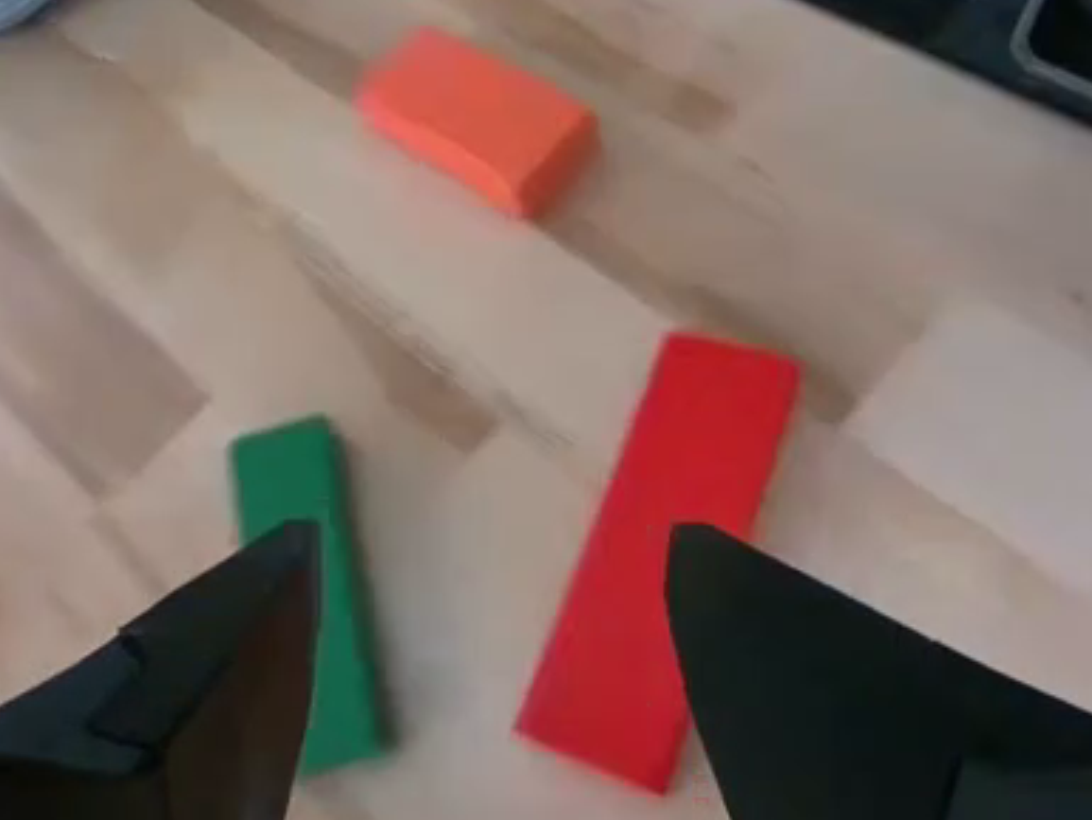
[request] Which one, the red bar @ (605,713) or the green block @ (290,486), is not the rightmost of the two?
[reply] the green block
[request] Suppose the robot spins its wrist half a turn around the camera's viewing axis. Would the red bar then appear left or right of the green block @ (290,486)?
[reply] left
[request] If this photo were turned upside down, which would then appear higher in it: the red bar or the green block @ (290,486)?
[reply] the red bar
